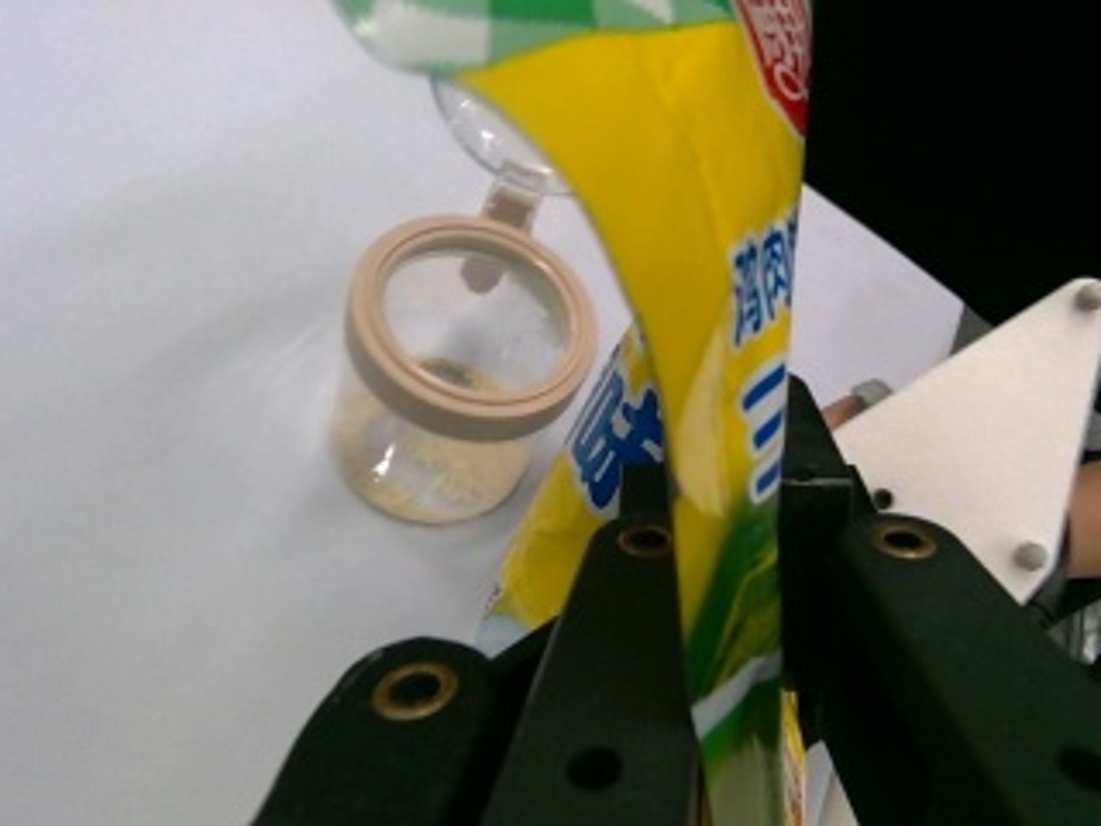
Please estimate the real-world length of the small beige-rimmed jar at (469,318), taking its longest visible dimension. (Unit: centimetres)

Probably 12.4 centimetres.

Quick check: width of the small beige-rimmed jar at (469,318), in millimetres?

Just about 72 millimetres.

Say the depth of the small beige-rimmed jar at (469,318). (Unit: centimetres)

Roughly 28.0 centimetres.

